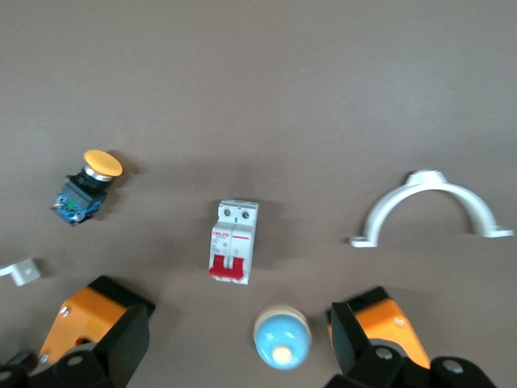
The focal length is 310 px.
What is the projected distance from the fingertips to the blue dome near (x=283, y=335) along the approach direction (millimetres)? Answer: roughly 150 millimetres
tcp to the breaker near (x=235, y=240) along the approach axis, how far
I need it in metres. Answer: roughly 0.120 metres
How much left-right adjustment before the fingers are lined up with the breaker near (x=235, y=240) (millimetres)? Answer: left 11 millimetres
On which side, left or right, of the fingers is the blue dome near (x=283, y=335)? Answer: right
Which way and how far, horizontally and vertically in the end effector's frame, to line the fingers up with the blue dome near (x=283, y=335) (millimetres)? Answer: right 36 millimetres, then down 105 millimetres
